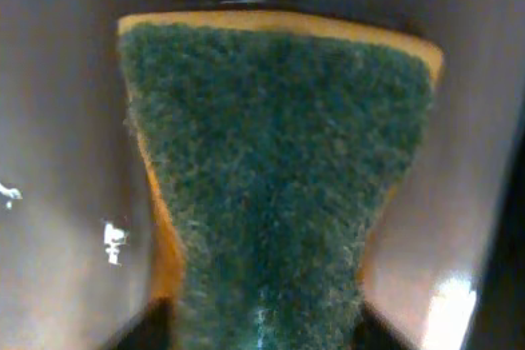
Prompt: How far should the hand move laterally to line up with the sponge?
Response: Right by 0.005 metres

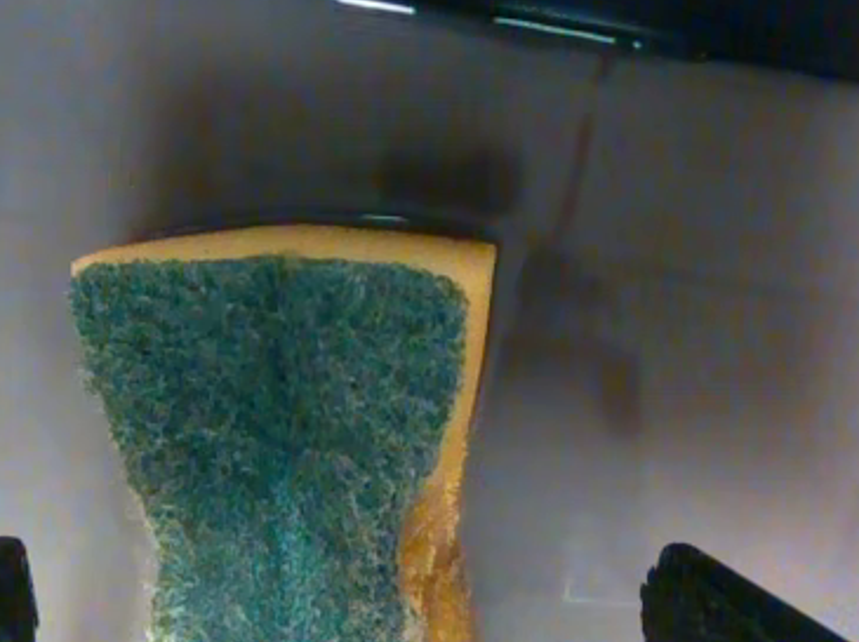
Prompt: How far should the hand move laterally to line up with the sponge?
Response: Left by 0.006 metres

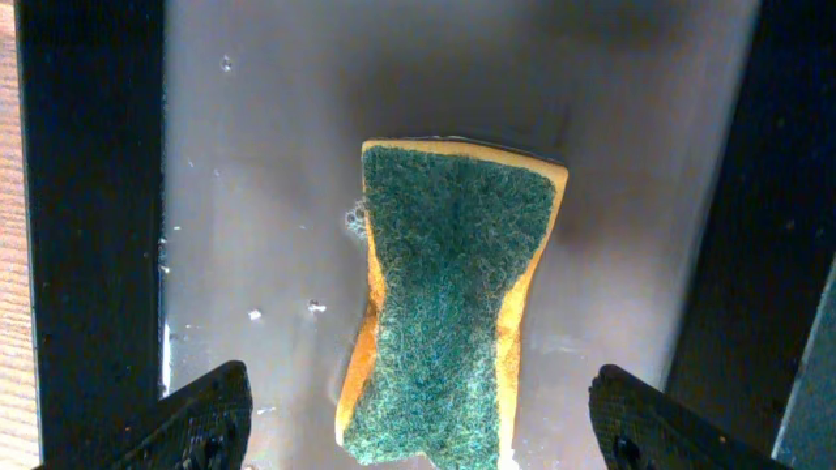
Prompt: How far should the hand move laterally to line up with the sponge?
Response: Right by 0.011 metres

